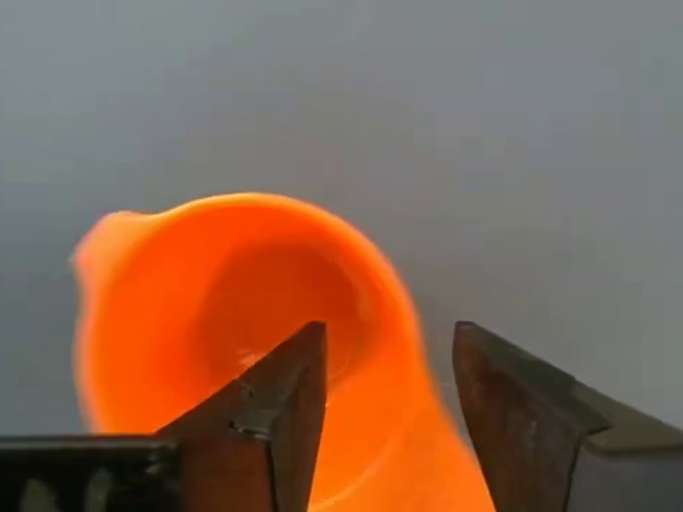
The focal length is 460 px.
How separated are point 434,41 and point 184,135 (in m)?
0.09

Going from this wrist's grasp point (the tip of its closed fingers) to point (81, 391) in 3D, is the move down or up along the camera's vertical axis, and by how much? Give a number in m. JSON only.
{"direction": "down", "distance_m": 0.030}

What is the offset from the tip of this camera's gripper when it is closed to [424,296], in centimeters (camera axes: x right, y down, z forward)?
(1.7, -0.6, 5.3)

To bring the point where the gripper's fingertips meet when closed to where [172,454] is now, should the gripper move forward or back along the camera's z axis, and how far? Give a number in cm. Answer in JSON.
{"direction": "back", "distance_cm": 7.4}

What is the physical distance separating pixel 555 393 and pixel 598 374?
0.377ft

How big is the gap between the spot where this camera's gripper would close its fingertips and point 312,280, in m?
0.04

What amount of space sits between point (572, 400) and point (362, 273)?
7.7 centimetres

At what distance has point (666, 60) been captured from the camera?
151 mm

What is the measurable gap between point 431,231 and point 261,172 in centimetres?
6.2

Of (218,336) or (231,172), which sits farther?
(231,172)

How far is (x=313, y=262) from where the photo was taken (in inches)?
5.46

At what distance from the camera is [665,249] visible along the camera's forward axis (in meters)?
0.16

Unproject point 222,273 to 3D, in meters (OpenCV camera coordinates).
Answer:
(-0.035, 0.005, 0.136)

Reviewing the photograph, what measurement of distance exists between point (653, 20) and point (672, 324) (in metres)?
0.10

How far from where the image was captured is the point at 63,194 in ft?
0.53

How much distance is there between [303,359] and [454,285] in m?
0.09

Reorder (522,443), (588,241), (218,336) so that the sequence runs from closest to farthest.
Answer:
1. (522,443)
2. (218,336)
3. (588,241)

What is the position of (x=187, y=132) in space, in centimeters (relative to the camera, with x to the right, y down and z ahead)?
(-5.3, -4.2, 15.8)

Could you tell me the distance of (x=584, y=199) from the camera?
0.16 m

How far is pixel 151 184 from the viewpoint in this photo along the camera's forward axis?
160 mm

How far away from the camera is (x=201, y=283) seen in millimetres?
132

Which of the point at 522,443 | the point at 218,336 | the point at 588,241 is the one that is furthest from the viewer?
the point at 588,241

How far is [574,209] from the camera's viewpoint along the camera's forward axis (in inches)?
6.20

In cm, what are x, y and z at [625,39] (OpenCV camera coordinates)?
(9.4, -7.2, 15.0)

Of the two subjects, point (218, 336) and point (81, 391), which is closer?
point (218, 336)

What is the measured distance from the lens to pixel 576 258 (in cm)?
15.9
